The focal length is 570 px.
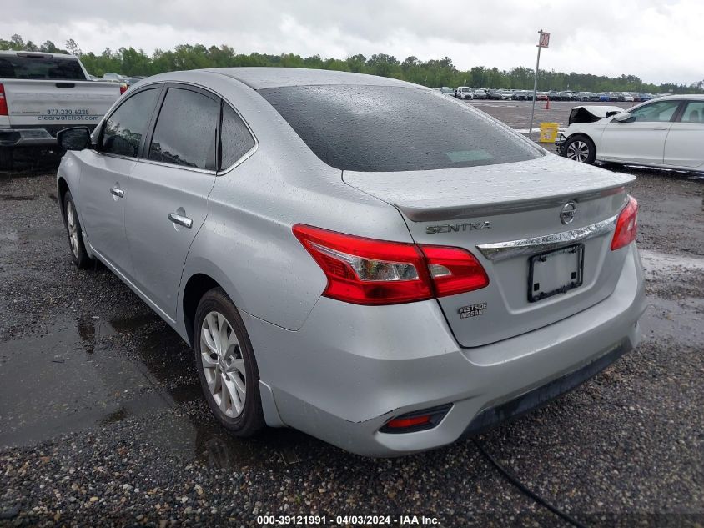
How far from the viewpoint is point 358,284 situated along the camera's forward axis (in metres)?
1.91

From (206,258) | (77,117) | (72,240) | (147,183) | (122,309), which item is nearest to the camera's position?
(206,258)

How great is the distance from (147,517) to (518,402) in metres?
1.51

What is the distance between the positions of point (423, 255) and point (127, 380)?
7.03 ft

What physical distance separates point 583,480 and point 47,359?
307 cm

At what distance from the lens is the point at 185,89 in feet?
10.4

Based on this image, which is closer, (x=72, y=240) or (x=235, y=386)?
(x=235, y=386)

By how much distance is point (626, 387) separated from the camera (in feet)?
10.5

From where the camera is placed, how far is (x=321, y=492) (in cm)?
237

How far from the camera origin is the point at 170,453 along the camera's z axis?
8.53 feet

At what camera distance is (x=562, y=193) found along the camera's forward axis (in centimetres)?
216

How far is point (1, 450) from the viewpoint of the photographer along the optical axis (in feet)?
8.54

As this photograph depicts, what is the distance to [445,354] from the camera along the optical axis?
6.38 feet

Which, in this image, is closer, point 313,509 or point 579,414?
point 313,509

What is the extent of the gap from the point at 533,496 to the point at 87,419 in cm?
215

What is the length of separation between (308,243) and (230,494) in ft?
3.66

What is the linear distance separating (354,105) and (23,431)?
2.25m

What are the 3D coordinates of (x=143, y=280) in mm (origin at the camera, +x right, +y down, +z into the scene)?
(-1238, 99, 3390)

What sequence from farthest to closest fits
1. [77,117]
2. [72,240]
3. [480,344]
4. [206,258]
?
[77,117]
[72,240]
[206,258]
[480,344]

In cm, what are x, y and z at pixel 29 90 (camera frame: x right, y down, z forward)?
(-500, -269, 884)

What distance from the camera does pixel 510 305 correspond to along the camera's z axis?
6.96 ft

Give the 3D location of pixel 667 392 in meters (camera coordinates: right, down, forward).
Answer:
(1.75, 0.71, 3.15)

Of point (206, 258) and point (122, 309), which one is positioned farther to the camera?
point (122, 309)
